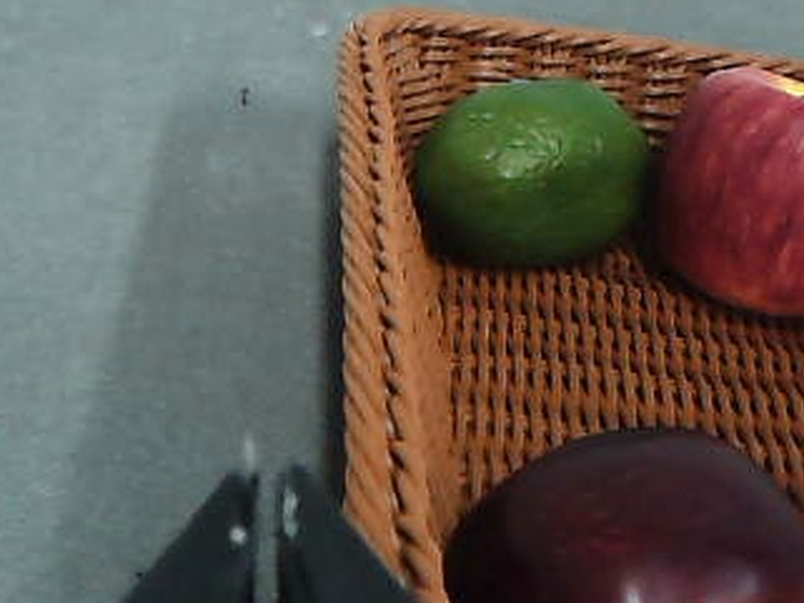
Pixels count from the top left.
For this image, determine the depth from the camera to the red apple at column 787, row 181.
around 323 mm
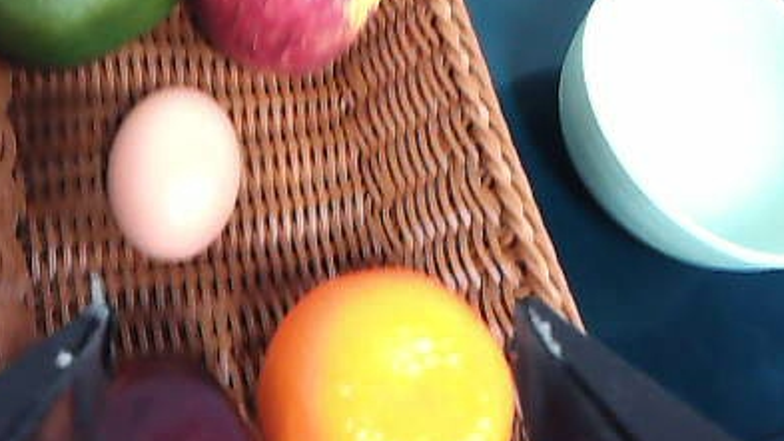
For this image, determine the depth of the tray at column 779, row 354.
around 395 mm
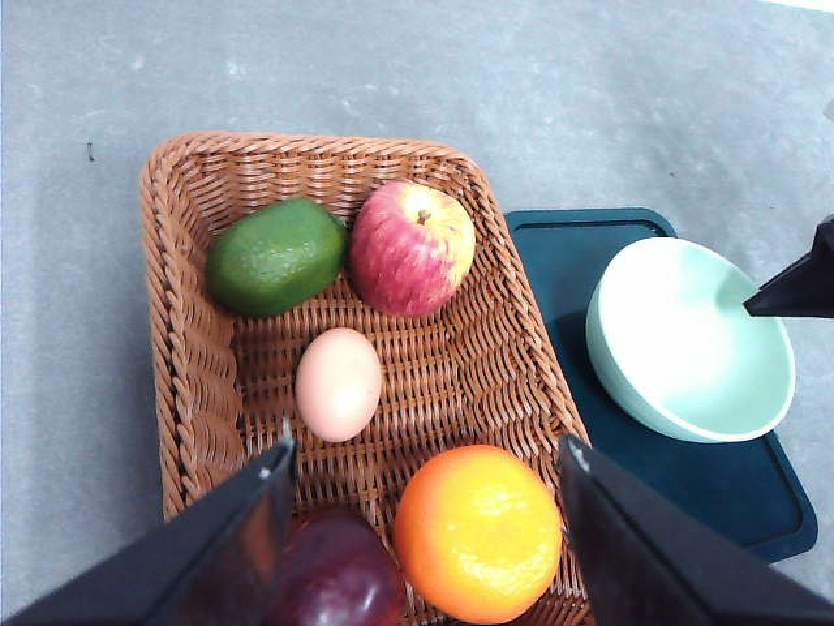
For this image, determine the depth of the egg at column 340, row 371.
around 298 mm
